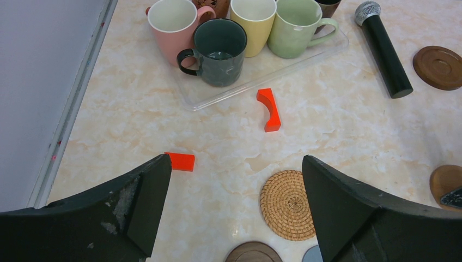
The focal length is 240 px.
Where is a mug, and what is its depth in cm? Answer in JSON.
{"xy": [218, 36], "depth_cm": 43.1}
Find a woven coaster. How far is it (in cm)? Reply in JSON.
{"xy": [284, 207], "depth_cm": 36.6}
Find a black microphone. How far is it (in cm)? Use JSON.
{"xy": [368, 20], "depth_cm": 50.6}
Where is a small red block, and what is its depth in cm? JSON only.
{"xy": [183, 160], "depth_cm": 38.1}
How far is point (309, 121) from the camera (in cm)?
43.4
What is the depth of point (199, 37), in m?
0.402
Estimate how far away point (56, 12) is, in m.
0.438
